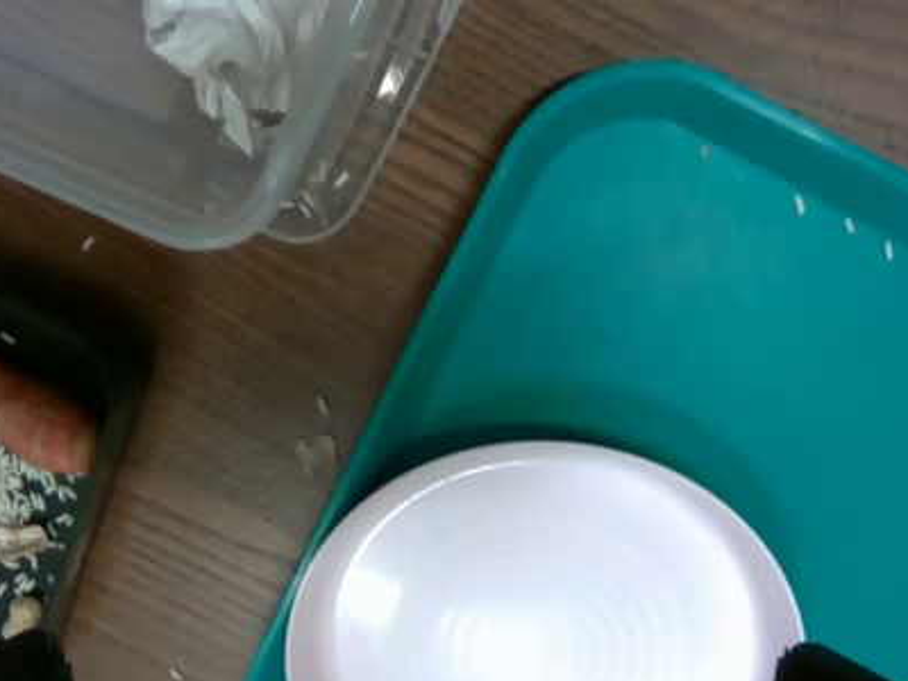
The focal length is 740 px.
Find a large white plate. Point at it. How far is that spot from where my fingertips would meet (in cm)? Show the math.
Where the fingertips would meet: at (418, 672), depth: about 9.5 cm
Large white plate: at (545, 616), depth: about 28.4 cm
Ahead = object depth - fingertip depth = 28.4 - 9.5 = 18.9 cm
Right of the fingertips: about 4.7 cm
Down from the fingertips: about 4.5 cm
Total distance = sqrt(ahead^2 + right^2 + down^2) = sqrt(18.9^2 + 4.7^2 + 4.5^2) = 20.0 cm
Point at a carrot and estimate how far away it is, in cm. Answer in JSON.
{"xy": [17, 409], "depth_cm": 25.0}
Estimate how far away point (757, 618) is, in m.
0.271
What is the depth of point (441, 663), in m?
0.294
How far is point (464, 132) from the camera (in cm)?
24.1
